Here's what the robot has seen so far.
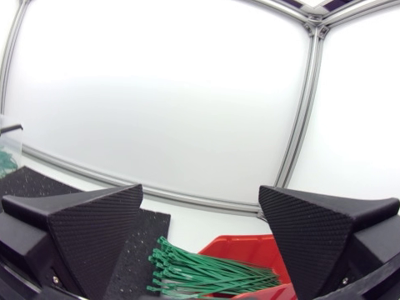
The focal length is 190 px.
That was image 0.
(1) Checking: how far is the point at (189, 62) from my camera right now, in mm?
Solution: The depth is 561 mm.
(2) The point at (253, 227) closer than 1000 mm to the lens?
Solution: yep
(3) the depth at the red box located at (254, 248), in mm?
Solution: The camera is 355 mm from the red box located at (254, 248).
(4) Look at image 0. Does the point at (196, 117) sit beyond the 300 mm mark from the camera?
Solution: yep
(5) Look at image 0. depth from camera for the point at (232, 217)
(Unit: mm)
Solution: 636 mm from the camera.
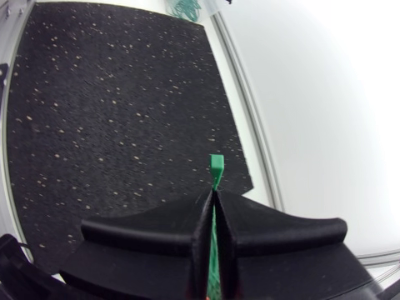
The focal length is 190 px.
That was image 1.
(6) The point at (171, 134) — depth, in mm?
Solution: Somewhere near 423 mm.
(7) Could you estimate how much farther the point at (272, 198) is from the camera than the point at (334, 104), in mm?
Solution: 177 mm farther.
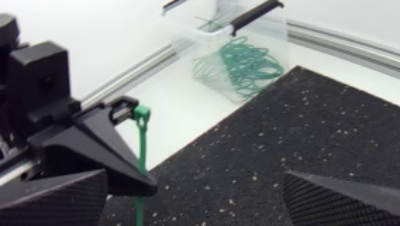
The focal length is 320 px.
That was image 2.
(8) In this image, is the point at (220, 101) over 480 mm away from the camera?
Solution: yep
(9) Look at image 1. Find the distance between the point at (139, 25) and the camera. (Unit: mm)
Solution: The depth is 420 mm.
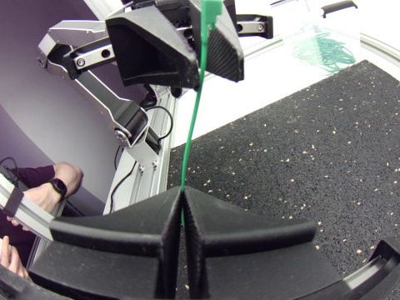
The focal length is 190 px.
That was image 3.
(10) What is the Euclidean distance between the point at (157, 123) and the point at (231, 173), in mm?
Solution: About 333 mm, straight-line.
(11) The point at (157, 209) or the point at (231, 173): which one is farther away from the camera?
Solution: I think the point at (231, 173).
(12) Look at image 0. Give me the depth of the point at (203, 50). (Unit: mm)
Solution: 551 mm.
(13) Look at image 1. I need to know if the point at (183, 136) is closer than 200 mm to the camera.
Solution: nope
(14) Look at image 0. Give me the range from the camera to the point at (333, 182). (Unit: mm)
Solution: Maybe 409 mm.
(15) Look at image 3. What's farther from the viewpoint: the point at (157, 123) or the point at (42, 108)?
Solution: Probably the point at (42, 108).
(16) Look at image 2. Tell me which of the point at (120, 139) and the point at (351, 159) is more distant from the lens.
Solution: Looks like the point at (351, 159).
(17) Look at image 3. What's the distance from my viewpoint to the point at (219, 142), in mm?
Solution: Looks like 408 mm.
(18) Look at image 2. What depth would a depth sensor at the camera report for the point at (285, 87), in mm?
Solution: It's 603 mm away.
